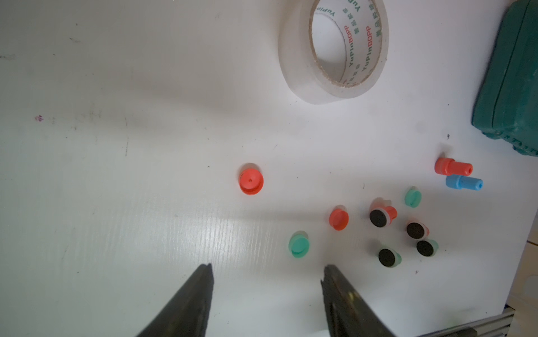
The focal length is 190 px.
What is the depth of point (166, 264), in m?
0.189
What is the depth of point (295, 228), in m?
0.233
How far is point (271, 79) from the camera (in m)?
0.195
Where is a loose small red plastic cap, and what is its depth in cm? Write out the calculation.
Position in the image: (251, 180)
Edges: (251, 168), (251, 195)
Size in pixels = 195 - 168 = 27 px
True size: about 2.8 cm
Depth = focal length * true size / size in pixels = 190 * 2.8 / 27 = 19.7 cm
